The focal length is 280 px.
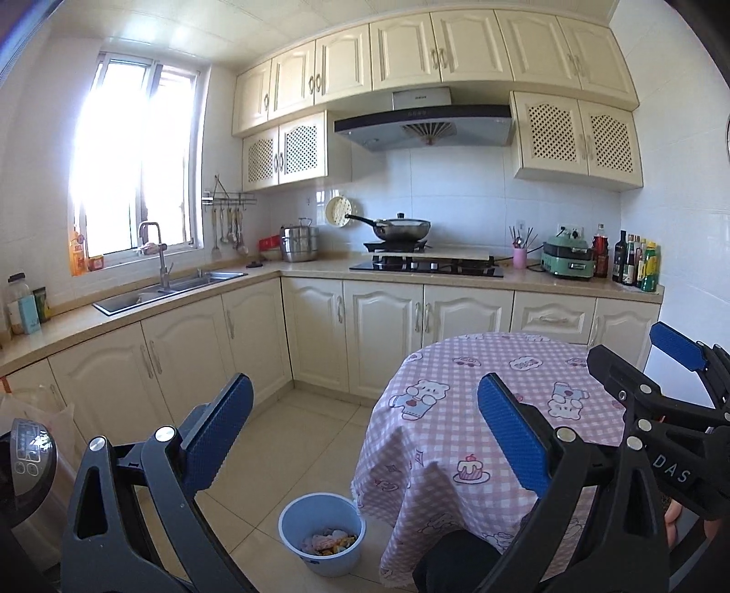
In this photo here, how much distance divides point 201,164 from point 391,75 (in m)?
1.30

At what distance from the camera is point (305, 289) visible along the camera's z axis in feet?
4.90

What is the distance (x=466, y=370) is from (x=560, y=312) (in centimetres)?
74.9

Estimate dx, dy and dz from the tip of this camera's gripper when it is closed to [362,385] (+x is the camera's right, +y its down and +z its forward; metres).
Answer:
(-0.012, 0.451, 1.375)

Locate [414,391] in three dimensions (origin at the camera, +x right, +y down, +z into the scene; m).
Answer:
(0.094, 0.179, 0.512)

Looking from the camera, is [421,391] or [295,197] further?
[295,197]

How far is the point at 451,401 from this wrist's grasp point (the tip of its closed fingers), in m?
0.41

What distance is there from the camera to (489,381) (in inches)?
3.92

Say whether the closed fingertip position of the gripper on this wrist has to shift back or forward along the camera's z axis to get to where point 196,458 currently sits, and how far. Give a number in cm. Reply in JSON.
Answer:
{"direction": "back", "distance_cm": 6.5}

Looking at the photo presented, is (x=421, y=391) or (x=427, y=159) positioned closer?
(x=421, y=391)

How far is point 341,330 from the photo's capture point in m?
1.47

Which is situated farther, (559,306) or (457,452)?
(559,306)

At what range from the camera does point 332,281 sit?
1411mm

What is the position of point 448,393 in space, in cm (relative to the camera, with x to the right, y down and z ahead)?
(15.8, 18.3, 49.7)

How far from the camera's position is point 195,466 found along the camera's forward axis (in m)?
0.06

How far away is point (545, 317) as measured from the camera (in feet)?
3.38

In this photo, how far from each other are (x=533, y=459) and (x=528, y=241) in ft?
5.55

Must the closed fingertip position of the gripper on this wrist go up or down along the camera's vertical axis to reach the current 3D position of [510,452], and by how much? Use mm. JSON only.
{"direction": "down", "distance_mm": 20}

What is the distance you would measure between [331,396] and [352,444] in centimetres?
42.0

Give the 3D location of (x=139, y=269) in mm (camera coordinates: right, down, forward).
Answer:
(-1253, -152, 1194)

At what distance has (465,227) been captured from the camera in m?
1.60

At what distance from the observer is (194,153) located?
1.48 metres

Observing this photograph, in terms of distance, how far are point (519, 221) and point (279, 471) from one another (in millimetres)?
1838

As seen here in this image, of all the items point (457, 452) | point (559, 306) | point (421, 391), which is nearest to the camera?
point (457, 452)

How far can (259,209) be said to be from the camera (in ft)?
6.64

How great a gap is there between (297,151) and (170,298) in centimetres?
120.2

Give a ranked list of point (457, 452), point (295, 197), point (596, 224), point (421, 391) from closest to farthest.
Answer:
point (457, 452) → point (421, 391) → point (596, 224) → point (295, 197)
